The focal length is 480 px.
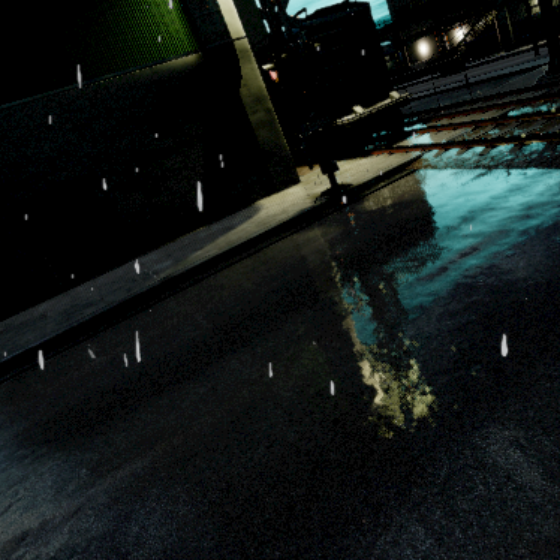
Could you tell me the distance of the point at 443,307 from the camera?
568cm

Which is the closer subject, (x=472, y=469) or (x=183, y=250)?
(x=472, y=469)

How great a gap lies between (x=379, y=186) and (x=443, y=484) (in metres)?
9.91

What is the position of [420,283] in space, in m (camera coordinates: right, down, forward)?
(1.98, 0.03, 6.51)

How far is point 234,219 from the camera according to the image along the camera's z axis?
48.4ft

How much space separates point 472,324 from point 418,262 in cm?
218

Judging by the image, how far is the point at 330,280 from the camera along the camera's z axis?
793 cm

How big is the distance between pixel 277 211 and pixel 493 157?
5828 millimetres

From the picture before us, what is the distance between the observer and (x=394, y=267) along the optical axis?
738 cm

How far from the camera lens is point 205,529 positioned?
13.6 ft

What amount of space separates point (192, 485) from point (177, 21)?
13770 millimetres

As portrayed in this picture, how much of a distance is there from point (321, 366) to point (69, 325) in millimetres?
6779

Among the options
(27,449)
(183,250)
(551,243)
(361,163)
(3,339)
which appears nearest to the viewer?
(551,243)

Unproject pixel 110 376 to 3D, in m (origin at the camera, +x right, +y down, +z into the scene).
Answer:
(-2.57, 1.45, 7.93)

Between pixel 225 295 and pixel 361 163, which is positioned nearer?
pixel 225 295

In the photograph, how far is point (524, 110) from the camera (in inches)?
547

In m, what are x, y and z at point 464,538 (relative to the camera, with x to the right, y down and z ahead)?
(1.20, 1.63, 3.07)

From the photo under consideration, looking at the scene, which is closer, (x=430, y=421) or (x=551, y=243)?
(x=430, y=421)

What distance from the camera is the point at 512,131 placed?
11981 millimetres

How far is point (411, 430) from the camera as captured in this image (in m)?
4.11

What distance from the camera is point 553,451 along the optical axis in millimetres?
3317

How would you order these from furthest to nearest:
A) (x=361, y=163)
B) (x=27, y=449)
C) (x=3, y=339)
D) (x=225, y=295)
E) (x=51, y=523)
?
1. (x=361, y=163)
2. (x=3, y=339)
3. (x=225, y=295)
4. (x=27, y=449)
5. (x=51, y=523)

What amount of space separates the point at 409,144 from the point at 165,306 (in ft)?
32.5
